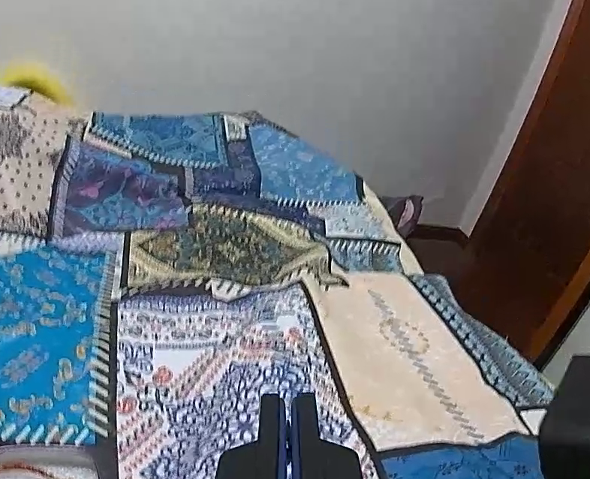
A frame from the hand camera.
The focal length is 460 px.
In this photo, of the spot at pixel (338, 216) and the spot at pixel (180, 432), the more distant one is the spot at pixel (338, 216).
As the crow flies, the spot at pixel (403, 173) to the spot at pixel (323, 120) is 20 inches.
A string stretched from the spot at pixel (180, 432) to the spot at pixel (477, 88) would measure 81 inches.
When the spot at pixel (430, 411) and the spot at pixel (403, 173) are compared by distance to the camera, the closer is the spot at pixel (430, 411).
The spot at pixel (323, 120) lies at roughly 68 inches from the camera.
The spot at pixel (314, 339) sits 14 inches from the camera.
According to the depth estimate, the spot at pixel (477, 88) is 76 inches from the camera.
